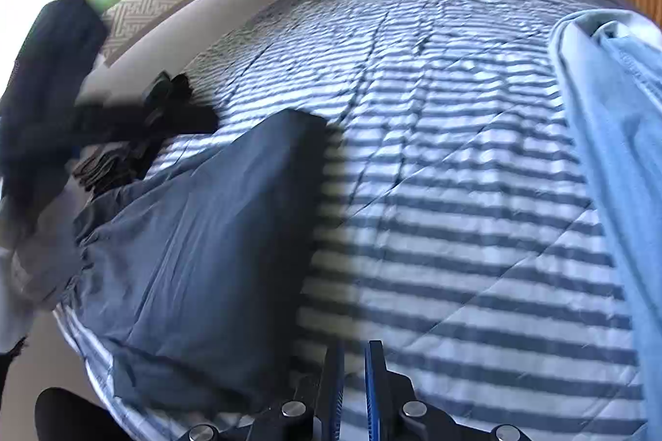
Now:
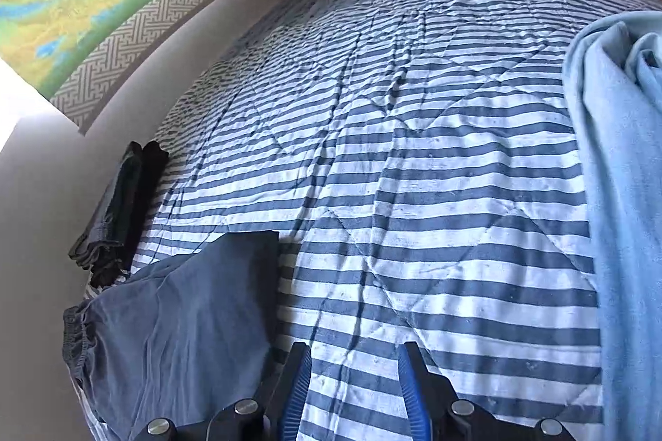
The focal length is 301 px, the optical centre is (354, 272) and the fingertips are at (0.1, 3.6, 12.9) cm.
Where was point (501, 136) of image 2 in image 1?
[503, 75]
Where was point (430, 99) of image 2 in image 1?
[450, 52]
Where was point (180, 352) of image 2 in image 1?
[206, 234]
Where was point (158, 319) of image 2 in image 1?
[185, 208]
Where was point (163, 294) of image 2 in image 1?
[195, 181]
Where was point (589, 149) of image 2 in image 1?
[563, 77]
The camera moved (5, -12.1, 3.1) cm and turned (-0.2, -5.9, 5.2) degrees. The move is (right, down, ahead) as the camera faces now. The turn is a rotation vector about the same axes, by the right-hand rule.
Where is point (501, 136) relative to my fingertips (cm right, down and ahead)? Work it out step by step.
Same point in image 1: (503, 75)
Lens distortion: too large to triangulate
Depth ≈ 18.9 cm
Right of the camera ≈ 11.0 cm
Down from the camera ≈ -10.2 cm
From the fingertips = (right, down, depth) - fingertips = (11.0, -10.2, 18.9) - (0.1, 3.6, 12.9) = (10.9, -13.8, 6.0) cm
Between the fingers? no
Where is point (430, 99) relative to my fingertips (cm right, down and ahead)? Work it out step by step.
Same point in image 1: (450, 52)
Lens distortion: too large to triangulate
Depth ≈ 23.4 cm
Right of the camera ≈ 6.9 cm
Down from the camera ≈ -15.7 cm
From the fingertips = (right, down, depth) - fingertips = (6.9, -15.7, 23.4) - (0.1, 3.6, 12.9) = (6.8, -19.3, 10.5) cm
Between the fingers? no
